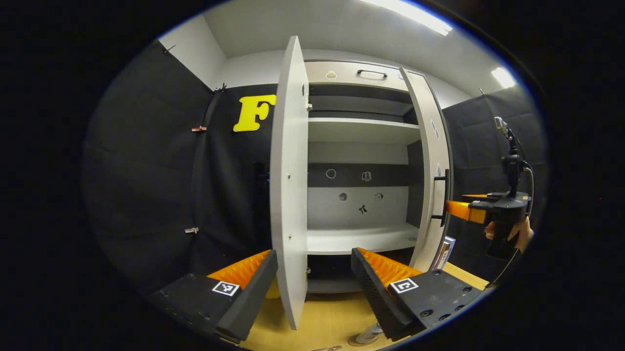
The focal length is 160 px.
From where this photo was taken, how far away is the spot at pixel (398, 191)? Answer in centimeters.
66.8
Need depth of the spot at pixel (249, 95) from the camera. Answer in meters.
0.844
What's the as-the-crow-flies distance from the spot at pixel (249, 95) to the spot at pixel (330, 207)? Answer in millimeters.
934
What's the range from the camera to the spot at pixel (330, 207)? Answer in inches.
27.4
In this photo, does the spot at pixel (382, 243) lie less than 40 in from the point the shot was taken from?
Yep.
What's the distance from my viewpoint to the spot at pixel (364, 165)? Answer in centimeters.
69.0
